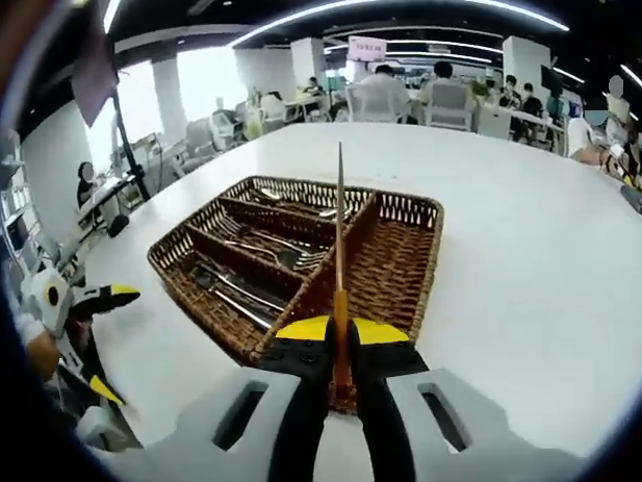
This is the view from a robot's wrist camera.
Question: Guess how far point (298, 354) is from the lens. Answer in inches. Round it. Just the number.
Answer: 3

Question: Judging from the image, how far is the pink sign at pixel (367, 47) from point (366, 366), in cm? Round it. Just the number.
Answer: 312

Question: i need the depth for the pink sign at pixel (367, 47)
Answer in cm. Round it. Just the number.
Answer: 192

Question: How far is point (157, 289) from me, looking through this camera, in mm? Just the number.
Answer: 270

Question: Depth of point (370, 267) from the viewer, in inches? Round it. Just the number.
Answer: 10

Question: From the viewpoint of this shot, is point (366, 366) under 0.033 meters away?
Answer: no

